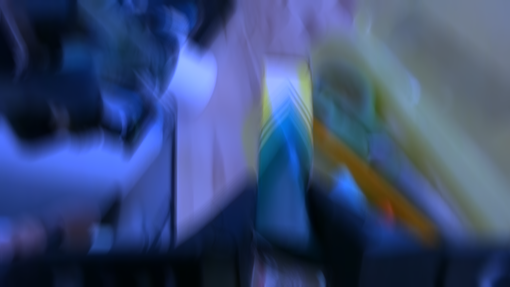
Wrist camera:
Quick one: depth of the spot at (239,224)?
~2.6 inches
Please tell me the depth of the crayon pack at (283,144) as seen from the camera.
~4.0 inches
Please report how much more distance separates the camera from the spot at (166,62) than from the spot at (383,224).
~15.2 inches
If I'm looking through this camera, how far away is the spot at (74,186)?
~117.3 inches
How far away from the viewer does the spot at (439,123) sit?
~6.7 inches
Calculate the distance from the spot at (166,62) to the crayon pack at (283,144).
~16.4 inches
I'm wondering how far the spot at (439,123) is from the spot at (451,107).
~0.5 inches
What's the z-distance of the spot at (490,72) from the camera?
~6.2 inches
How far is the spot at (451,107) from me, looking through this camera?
~6.6 inches
